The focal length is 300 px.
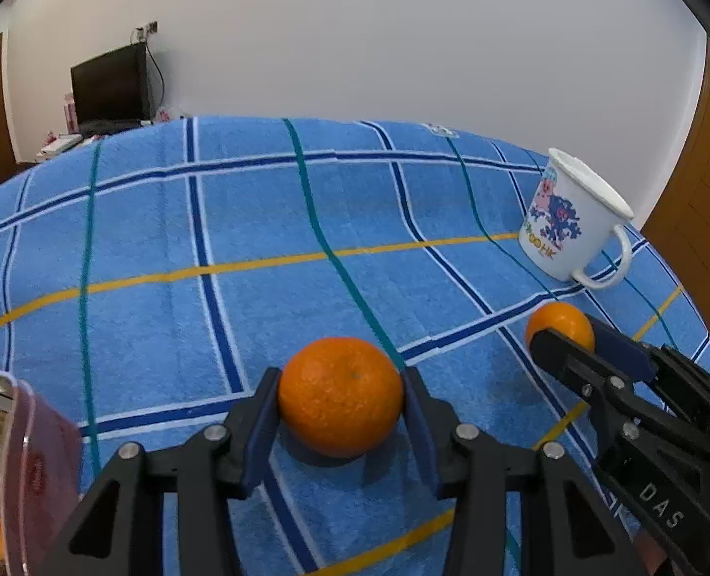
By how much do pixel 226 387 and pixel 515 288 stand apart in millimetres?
198

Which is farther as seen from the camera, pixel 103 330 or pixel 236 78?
pixel 236 78

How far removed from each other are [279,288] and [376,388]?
0.088 metres

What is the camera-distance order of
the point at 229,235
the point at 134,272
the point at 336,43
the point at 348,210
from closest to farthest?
the point at 134,272, the point at 229,235, the point at 348,210, the point at 336,43

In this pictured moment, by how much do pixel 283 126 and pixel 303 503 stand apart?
0.236m

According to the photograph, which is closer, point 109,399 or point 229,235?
point 109,399

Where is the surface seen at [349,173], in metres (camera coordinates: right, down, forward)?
(-0.003, -0.084, 0.211)

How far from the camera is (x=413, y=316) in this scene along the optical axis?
168 mm

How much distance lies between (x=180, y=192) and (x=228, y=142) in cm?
5.1

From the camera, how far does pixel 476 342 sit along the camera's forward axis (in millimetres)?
161

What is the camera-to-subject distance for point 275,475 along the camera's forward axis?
96 millimetres

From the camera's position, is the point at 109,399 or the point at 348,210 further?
the point at 348,210

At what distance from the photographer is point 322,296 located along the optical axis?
0.539 ft

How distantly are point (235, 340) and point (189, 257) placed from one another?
0.062 meters

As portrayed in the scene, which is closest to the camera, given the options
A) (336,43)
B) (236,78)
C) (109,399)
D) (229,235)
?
(109,399)

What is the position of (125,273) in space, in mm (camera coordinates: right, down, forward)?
(-130, -9, 135)

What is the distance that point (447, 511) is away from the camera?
0.315 ft

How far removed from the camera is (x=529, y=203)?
28.7 centimetres

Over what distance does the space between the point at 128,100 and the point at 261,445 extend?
68.57 inches

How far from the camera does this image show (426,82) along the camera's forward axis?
2.894ft

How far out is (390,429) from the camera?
0.097 metres

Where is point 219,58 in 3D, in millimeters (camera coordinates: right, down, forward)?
(-568, -1007, 924)

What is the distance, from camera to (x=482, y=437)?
72 mm
